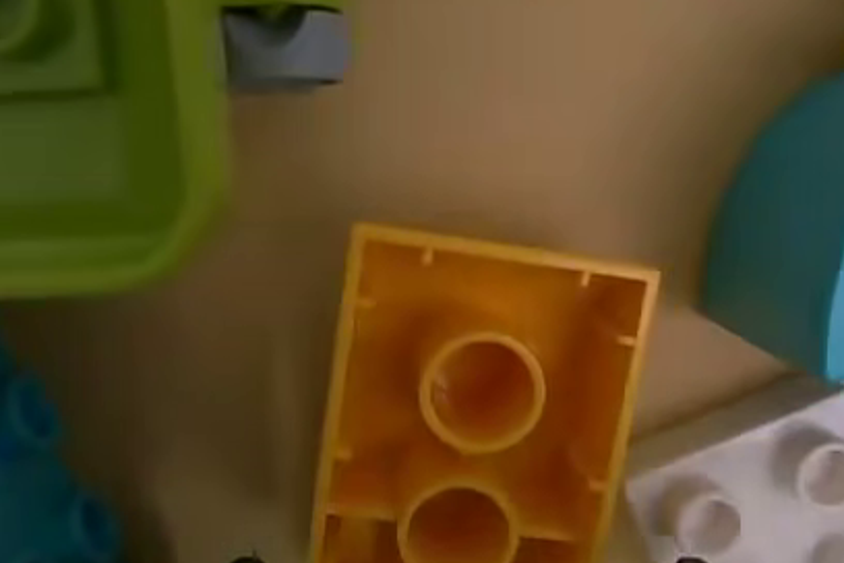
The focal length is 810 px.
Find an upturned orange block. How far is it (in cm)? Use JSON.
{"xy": [460, 537], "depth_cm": 8.6}
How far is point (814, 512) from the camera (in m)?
0.106
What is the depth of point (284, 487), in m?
0.108
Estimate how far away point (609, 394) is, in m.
0.083
